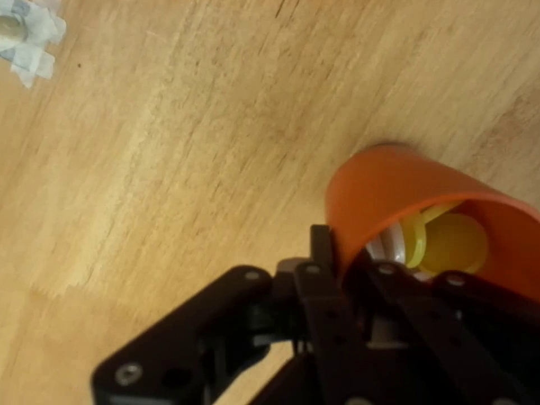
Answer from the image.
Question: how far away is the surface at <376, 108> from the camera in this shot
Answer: approximately 0.21 meters

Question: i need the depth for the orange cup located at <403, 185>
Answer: approximately 0.15 meters

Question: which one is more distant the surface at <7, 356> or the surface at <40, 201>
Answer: the surface at <7, 356>

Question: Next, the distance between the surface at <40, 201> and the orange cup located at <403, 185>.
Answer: approximately 0.20 meters

